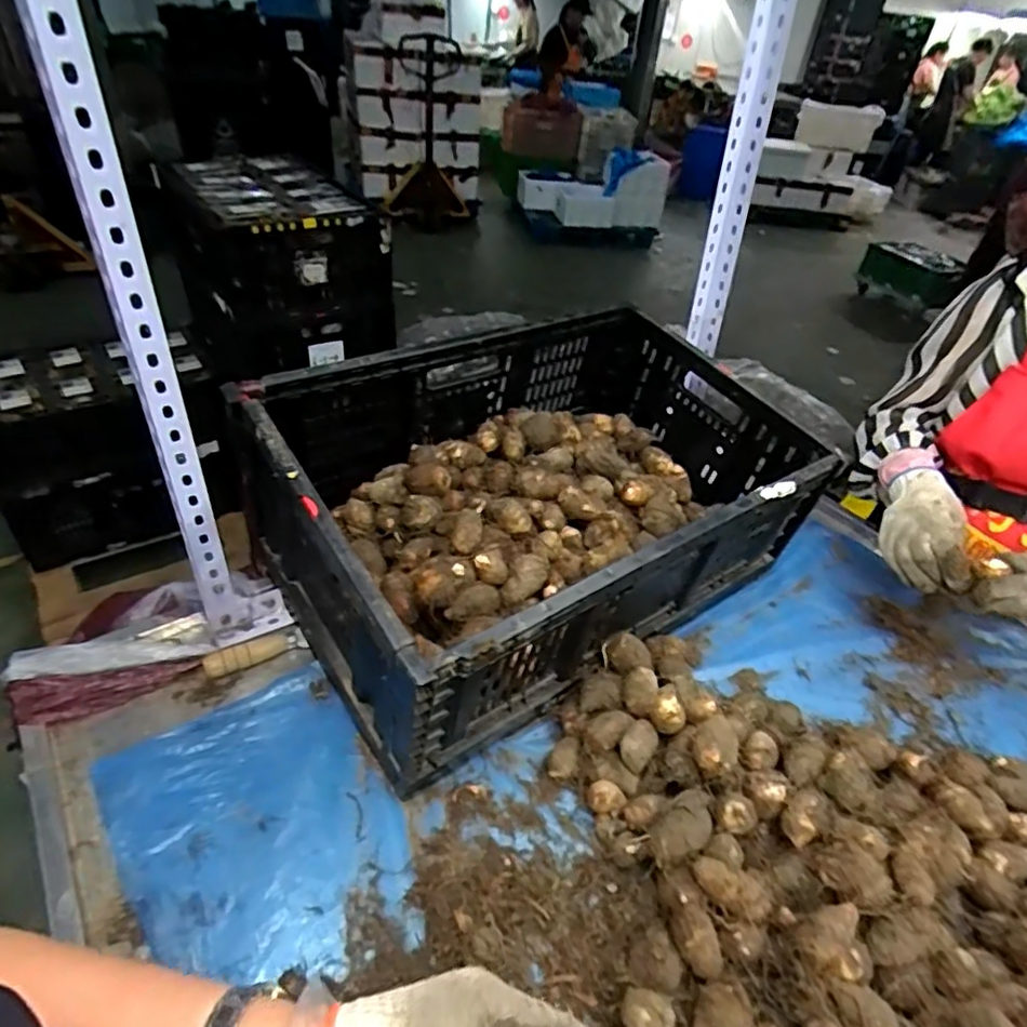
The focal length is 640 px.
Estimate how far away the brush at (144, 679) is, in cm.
68.2
